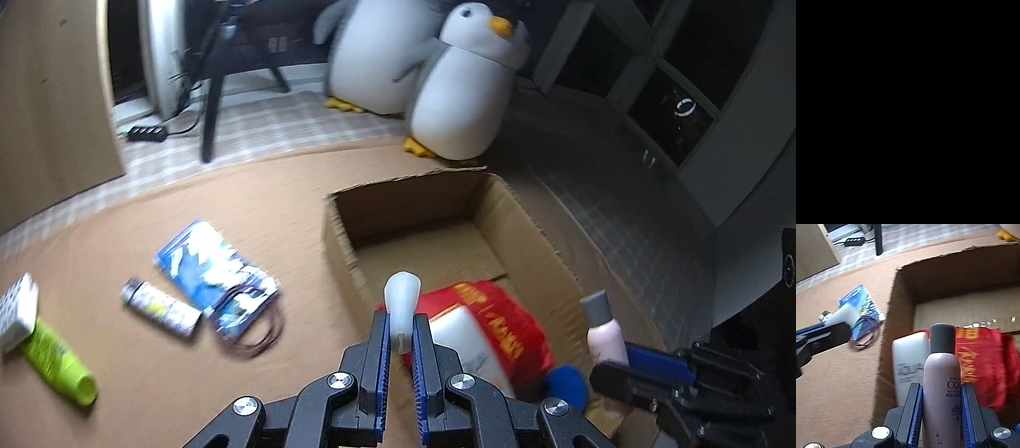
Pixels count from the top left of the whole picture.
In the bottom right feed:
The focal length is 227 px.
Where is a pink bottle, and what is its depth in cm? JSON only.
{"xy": [942, 389], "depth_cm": 11.1}
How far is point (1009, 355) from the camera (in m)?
0.216
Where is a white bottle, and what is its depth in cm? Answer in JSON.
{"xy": [908, 363], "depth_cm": 20.2}
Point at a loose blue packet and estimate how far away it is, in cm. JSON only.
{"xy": [859, 297], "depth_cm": 37.4}
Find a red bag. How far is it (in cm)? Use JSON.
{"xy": [991, 363], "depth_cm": 20.2}
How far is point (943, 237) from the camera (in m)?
0.418
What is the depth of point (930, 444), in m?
0.103
